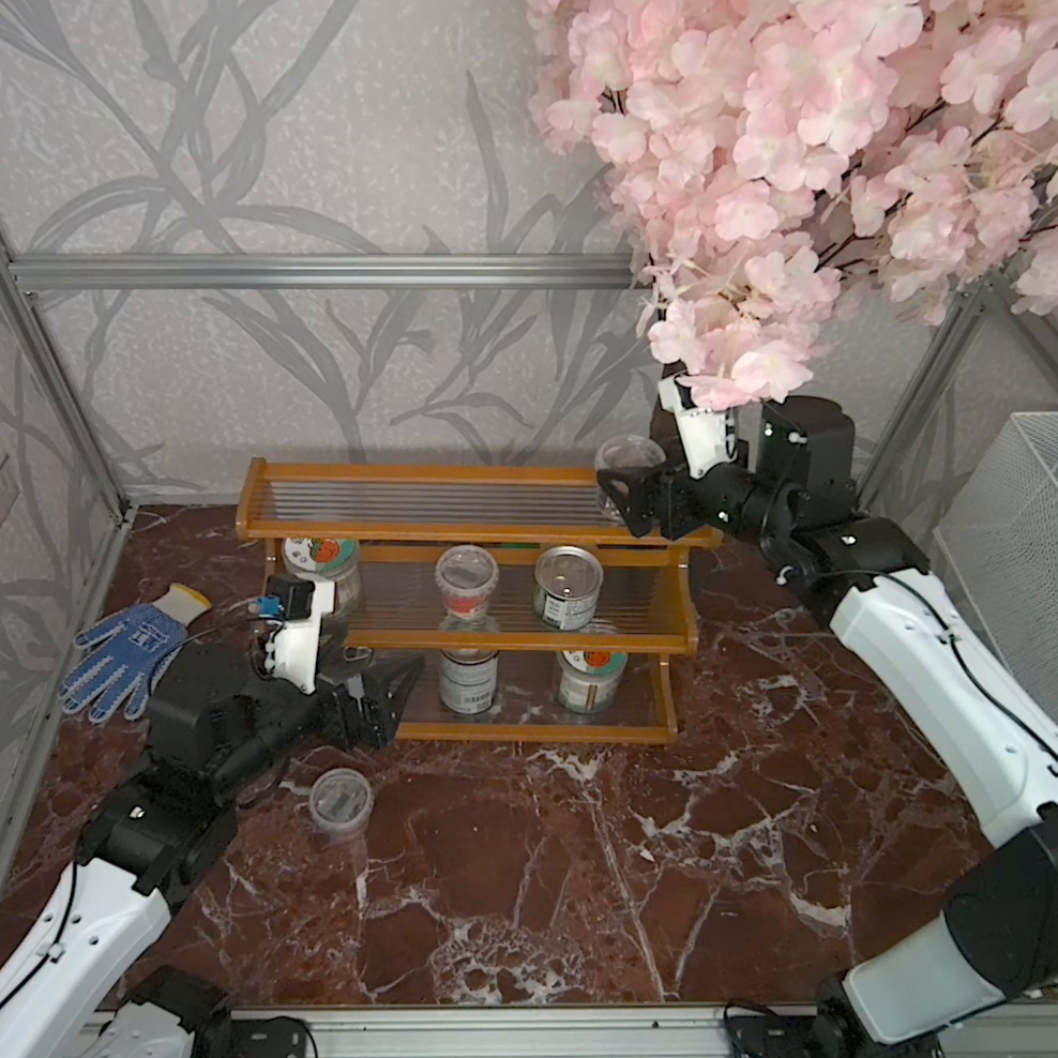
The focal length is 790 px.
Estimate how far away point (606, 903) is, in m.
0.852
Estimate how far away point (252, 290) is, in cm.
100.5
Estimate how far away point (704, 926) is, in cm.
83.4
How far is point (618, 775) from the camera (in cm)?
94.7
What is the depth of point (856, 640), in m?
0.554
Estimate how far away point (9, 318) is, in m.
0.983
